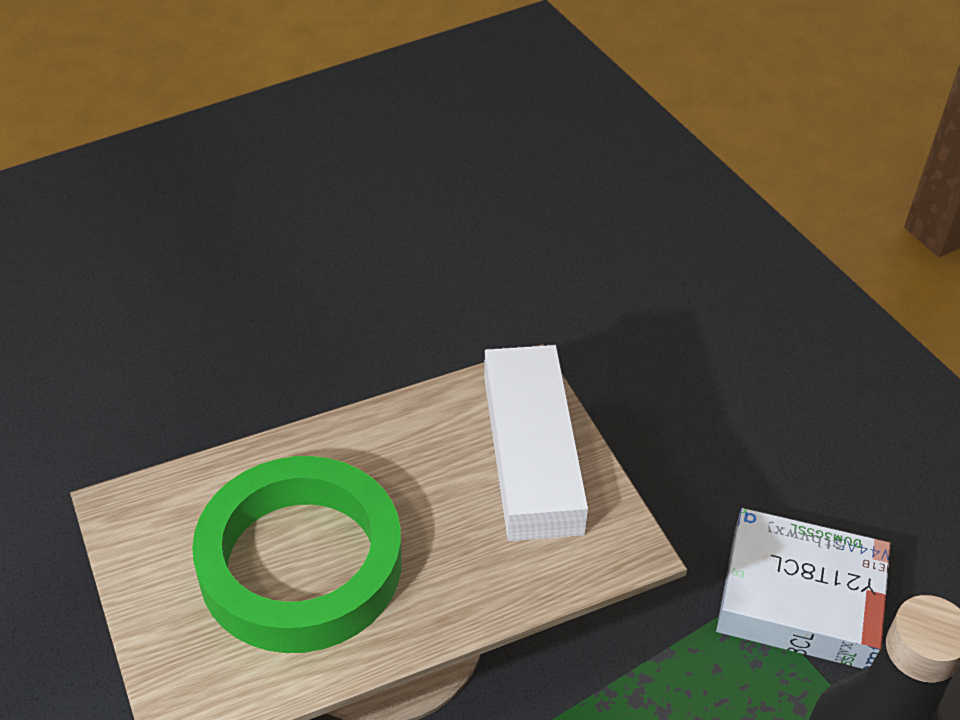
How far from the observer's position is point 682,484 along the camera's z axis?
86.0cm

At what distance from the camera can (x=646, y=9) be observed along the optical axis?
115.20 inches

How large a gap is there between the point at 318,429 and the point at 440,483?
0.261 ft

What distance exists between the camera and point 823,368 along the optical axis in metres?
0.931

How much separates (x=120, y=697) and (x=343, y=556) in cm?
17.2

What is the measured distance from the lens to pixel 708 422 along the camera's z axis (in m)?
0.896

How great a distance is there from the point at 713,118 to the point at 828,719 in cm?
220.2

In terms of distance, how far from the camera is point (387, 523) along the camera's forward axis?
2.217 feet

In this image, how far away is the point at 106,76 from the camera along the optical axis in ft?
8.940

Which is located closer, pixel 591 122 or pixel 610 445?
pixel 610 445

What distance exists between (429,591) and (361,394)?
0.256m

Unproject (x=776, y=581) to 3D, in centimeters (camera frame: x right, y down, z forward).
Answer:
(17.6, 13.1, 77.8)

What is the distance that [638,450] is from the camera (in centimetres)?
87.8

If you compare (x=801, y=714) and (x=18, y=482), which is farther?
(x=18, y=482)

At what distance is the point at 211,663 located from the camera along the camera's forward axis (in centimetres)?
64.7

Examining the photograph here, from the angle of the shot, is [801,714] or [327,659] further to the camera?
[801,714]

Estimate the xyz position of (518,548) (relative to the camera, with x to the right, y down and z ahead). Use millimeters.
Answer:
(20, 100, 695)
